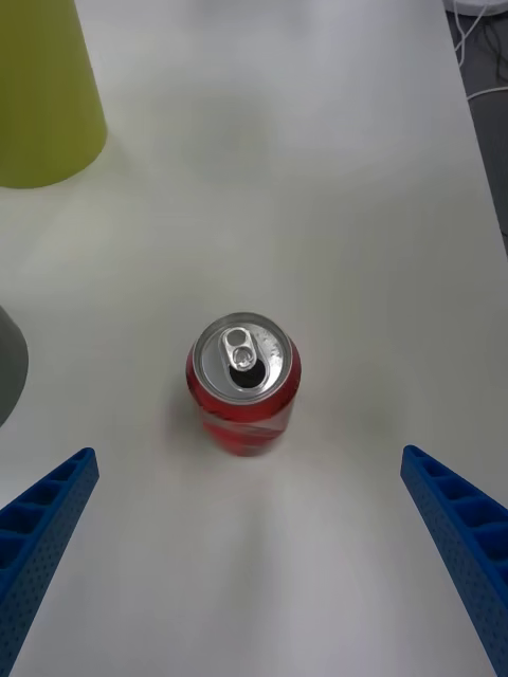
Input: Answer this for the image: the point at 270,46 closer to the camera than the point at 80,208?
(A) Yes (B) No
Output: B
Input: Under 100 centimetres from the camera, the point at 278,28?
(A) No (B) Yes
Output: B
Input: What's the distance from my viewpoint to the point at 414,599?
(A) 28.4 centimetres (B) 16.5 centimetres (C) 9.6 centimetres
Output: A
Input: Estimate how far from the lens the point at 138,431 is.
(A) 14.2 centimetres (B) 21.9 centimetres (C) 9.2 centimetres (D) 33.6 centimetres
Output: D
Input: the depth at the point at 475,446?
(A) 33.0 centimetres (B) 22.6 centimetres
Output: A
